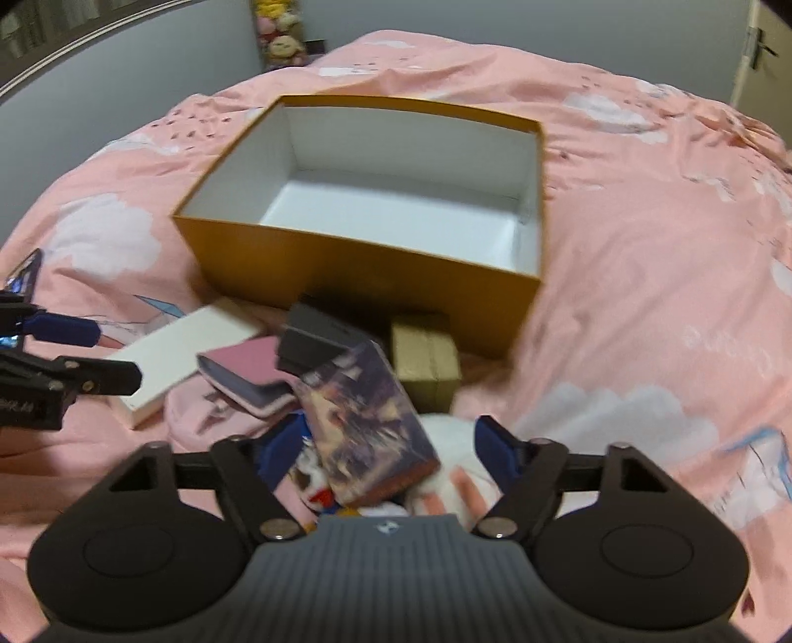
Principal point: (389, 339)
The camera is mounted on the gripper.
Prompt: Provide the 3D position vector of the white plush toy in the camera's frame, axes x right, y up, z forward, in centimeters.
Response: 3.3, -8.2, 20.1

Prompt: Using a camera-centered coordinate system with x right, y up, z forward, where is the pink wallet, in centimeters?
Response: -9.4, -3.4, 24.3

